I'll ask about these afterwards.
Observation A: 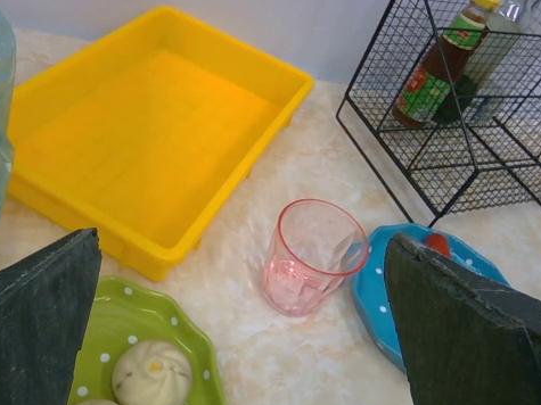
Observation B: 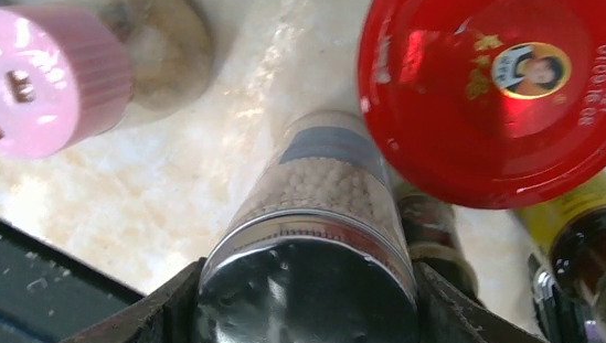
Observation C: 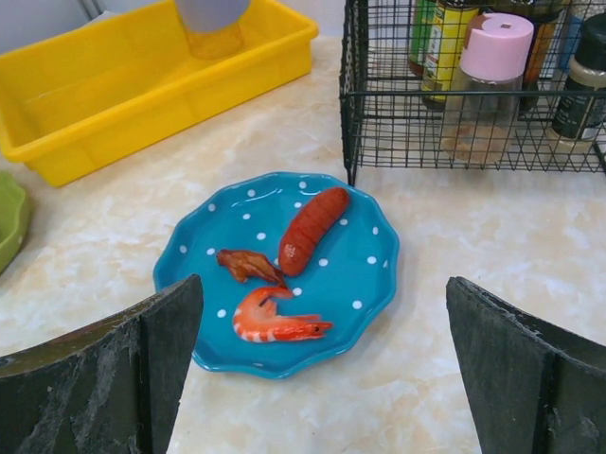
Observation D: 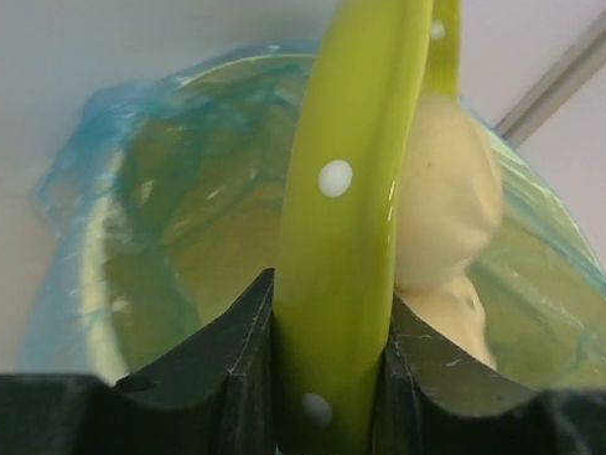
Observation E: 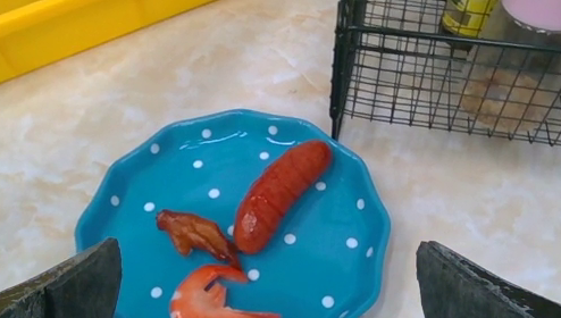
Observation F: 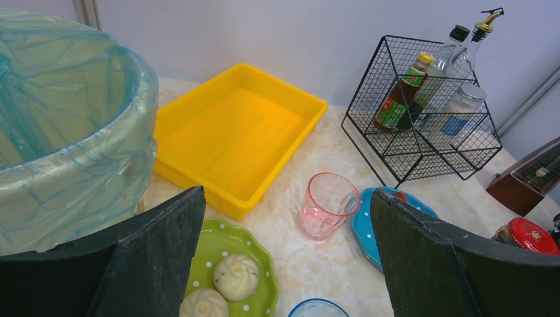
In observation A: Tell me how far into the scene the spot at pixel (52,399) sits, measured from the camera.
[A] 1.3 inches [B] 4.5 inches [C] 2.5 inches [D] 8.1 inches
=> B
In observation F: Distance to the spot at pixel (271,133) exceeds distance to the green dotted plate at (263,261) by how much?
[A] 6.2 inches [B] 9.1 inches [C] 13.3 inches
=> B
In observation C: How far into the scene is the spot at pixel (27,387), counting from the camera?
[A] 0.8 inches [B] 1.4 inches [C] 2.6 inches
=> C
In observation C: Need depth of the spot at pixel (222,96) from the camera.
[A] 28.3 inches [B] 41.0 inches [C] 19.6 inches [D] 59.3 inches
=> C
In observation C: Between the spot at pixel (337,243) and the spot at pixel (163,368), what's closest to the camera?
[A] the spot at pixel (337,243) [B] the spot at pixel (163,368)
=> B
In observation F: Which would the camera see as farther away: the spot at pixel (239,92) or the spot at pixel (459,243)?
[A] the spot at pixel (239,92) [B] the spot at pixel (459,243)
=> A
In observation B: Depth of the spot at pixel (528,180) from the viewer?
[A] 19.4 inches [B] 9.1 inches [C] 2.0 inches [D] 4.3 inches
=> D
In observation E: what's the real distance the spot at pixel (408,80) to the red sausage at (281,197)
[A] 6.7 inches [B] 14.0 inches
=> A
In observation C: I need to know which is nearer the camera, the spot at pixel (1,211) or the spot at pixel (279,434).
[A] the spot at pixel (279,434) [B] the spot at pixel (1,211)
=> A
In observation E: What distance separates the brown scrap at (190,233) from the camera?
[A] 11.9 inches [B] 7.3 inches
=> A
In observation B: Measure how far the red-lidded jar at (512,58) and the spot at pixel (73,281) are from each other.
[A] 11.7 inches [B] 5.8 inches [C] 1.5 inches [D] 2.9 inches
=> A
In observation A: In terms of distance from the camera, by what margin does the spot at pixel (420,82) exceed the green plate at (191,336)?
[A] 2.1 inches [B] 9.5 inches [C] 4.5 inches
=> B
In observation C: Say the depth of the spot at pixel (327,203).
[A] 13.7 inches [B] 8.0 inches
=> A
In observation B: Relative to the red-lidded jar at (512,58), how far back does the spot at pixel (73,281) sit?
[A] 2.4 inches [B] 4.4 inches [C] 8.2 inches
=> C
